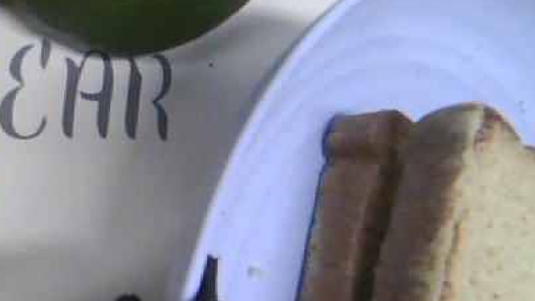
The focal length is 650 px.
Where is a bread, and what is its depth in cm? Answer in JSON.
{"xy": [365, 145], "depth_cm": 17.8}
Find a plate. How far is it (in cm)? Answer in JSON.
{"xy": [109, 165], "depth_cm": 20.0}
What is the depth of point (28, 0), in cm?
17.3
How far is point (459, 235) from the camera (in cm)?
15.0
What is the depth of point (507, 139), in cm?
17.0
